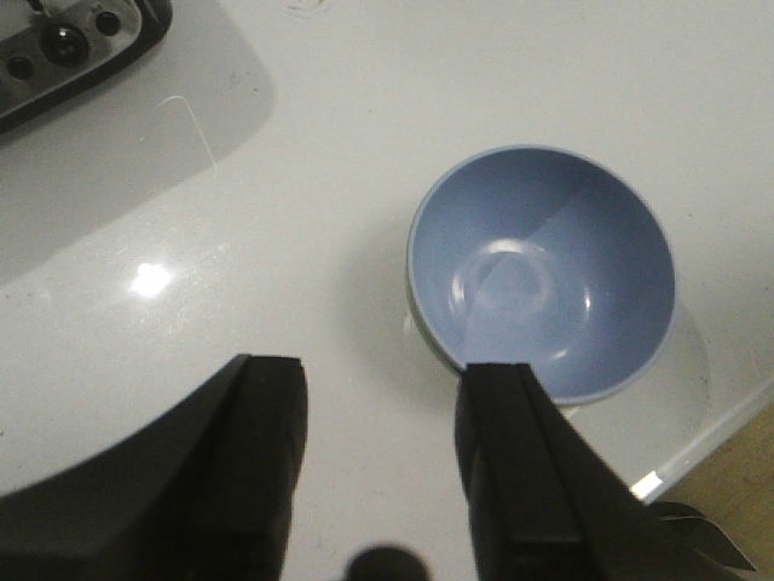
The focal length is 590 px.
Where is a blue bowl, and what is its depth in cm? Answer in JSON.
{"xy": [541, 266], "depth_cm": 34.6}
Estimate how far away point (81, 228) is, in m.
0.381
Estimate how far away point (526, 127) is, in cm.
40.4
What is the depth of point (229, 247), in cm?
37.4
